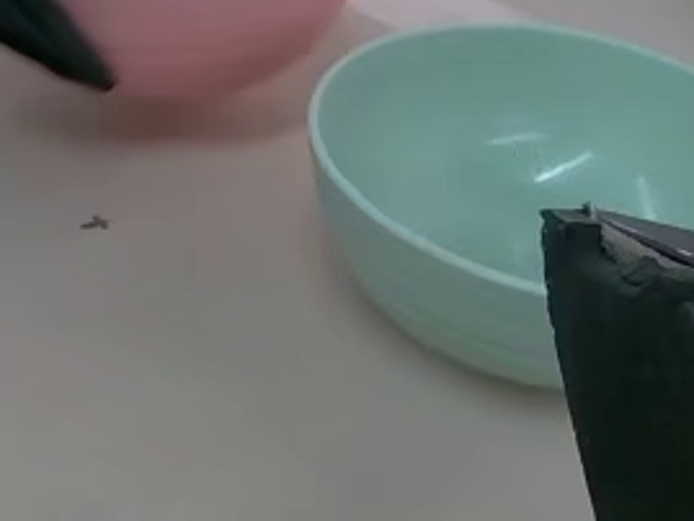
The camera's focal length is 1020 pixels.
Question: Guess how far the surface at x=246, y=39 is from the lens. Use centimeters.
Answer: Maybe 32.4 cm.

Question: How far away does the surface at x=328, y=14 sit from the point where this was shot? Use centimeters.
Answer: I'd say 34.7 cm.

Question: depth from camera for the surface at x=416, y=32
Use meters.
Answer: About 0.313 m.

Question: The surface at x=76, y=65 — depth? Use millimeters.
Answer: Somewhere near 312 mm.

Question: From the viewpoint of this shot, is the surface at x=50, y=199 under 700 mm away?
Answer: yes

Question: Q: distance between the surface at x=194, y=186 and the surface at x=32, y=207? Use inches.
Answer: It comes to 2.1 in.

